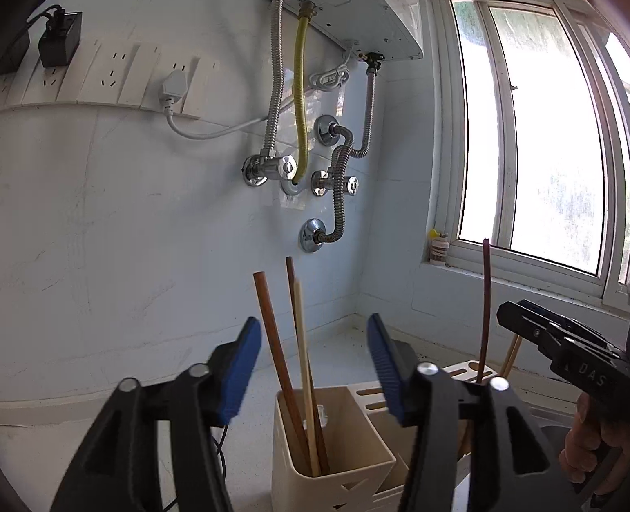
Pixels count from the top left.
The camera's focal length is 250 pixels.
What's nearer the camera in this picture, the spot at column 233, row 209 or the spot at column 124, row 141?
spot at column 124, row 141
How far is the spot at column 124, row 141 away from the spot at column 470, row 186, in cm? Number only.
71.3
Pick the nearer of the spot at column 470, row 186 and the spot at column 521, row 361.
spot at column 521, row 361
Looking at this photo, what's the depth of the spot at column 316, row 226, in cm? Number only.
46.5
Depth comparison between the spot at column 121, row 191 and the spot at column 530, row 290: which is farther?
spot at column 530, row 290
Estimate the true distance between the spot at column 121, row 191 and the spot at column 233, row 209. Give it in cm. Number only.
16.3
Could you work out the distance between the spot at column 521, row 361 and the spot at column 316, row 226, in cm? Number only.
54.9
